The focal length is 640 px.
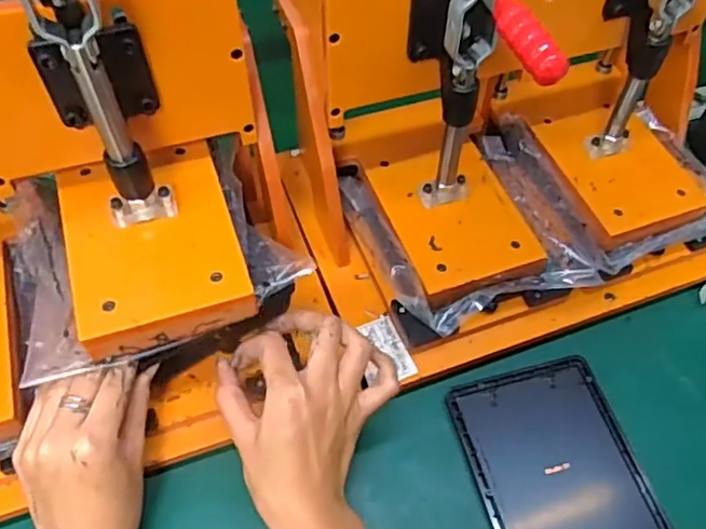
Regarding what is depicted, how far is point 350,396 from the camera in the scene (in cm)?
40.4

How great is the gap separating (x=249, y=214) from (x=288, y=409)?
0.23m

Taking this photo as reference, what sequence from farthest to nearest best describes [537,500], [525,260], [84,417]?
[525,260], [537,500], [84,417]

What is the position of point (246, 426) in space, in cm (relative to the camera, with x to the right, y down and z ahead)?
(-6.6, 10.2, 40.1)

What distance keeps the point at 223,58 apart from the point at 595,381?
0.35 meters

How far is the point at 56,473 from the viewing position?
0.37 m

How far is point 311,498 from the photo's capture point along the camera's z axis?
14.78 inches

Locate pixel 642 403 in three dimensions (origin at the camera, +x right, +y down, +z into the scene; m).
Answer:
(0.230, 0.110, 0.490)

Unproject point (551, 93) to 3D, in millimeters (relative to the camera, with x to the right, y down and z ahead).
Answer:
(185, -159, 591)

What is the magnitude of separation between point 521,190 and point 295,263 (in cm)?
22.0

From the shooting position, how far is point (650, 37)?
464 millimetres

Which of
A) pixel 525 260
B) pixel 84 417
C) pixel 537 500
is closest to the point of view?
pixel 84 417

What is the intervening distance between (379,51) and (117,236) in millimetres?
210

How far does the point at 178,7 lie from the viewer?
0.36m

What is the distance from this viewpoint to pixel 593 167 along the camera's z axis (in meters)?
0.54

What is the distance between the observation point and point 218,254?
1.348 ft

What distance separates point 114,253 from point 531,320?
1.022 ft

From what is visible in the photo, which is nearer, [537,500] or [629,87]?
[537,500]

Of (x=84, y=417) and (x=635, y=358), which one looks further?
(x=635, y=358)

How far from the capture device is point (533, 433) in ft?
1.53

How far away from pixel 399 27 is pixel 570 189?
0.21m

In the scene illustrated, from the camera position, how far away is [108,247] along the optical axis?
1.365ft

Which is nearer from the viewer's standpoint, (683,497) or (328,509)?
(328,509)
